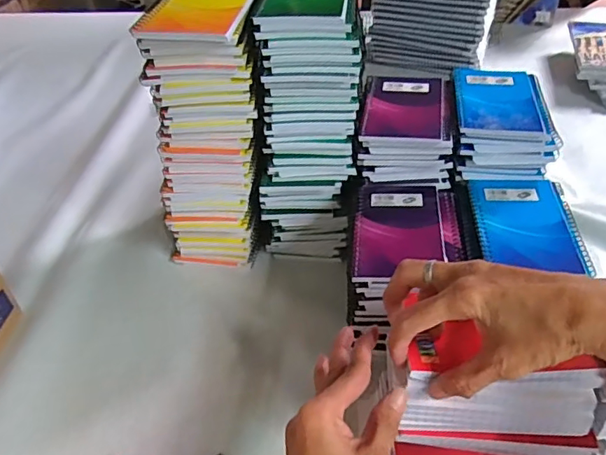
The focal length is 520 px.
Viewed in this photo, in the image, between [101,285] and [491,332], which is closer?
[491,332]

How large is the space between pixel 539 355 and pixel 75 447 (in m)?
0.387

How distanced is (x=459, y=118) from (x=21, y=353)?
0.497 metres

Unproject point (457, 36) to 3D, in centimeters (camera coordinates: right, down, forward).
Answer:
(27.4, -33.9, 89.8)

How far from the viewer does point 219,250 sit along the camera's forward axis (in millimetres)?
604

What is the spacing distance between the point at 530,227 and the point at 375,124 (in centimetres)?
17.9

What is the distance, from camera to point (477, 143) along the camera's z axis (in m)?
0.505

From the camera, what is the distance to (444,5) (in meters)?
0.874

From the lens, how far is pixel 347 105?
0.488m

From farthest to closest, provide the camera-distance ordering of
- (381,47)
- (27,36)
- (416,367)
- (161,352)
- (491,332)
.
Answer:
(27,36) > (381,47) > (161,352) > (416,367) > (491,332)

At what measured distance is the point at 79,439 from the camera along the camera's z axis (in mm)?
463

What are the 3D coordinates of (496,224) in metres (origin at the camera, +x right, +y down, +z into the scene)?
(0.180, -0.003, 0.475)

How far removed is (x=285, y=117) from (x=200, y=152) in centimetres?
9.6

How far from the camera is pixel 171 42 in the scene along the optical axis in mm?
442

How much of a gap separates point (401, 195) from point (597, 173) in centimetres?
37.5

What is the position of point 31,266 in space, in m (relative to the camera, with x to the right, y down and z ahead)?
(-0.322, 0.046, 0.629)

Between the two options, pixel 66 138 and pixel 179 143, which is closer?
pixel 179 143

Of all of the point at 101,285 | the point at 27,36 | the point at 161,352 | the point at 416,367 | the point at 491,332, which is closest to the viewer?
the point at 491,332

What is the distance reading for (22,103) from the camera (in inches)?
38.82

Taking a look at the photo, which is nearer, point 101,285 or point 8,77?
point 101,285

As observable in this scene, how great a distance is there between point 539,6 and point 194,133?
0.933 meters

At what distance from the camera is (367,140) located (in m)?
0.513

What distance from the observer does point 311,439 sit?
0.303 m
